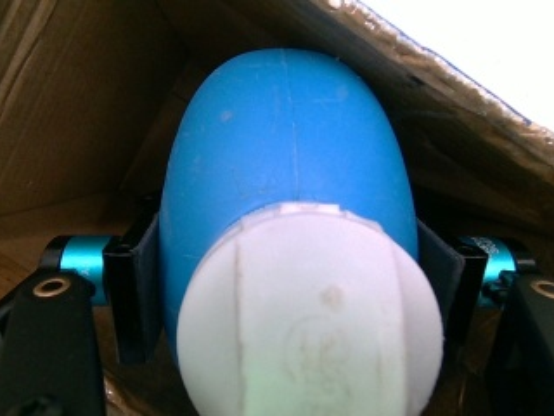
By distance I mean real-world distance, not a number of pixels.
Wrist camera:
[INFO] direct distance the spot at (54, 304)–the spot at (440, 66): 82mm.
[INFO] the spot at (54, 304) distance to camera: 62mm.
[INFO] depth of the spot at (440, 66): 73mm.
[INFO] the spot at (201, 59) distance from the spot at (463, 276): 194mm.
[INFO] measured distance the spot at (26, 129) to the spot at (504, 172): 133mm.
[INFO] distance from camera to the spot at (26, 129): 109mm.
